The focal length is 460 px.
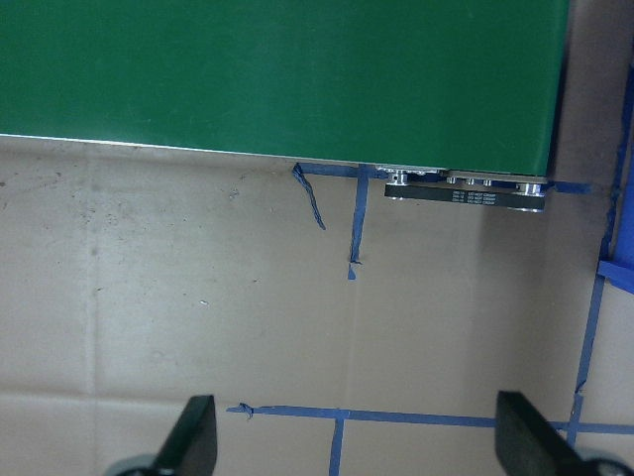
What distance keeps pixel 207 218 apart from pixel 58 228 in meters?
0.138

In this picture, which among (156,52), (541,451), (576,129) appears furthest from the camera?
(576,129)

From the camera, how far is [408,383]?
0.455m

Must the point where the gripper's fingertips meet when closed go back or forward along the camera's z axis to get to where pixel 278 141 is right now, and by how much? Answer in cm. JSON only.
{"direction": "forward", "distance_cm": 19.2}

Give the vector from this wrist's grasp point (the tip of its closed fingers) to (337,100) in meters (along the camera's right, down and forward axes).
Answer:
(0.002, -0.161, 0.187)

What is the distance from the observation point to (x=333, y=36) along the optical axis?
34.1cm

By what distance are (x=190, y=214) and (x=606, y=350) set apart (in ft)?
1.396

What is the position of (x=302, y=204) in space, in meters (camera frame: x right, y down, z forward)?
(-0.015, -0.031, 0.427)

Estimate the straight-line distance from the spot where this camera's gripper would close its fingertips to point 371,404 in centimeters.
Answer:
31.9

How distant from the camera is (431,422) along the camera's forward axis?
0.462m

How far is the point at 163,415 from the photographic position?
1.498 ft

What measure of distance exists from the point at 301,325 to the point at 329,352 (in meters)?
0.038

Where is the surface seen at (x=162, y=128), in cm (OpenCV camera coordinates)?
(-11.8, -8.3, 34.9)

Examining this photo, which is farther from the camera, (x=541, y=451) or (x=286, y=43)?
(x=286, y=43)

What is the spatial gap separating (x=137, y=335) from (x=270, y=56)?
0.941 ft

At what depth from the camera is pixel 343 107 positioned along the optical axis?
0.348m

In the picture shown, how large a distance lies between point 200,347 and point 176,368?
32mm

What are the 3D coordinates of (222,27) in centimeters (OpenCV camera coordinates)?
(-7.1, -15.5, 33.9)

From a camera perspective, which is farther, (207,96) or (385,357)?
(385,357)

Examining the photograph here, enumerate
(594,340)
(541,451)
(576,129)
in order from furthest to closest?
1. (594,340)
2. (576,129)
3. (541,451)

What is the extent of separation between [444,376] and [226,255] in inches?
9.59

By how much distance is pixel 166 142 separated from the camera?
35.1cm

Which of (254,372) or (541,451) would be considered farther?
(254,372)

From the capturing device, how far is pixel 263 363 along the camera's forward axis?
45.0 centimetres

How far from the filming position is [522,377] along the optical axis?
45.6 centimetres

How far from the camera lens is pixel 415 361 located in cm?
45.2

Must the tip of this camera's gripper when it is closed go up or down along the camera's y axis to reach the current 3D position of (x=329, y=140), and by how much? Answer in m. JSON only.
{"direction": "up", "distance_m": 0.132}
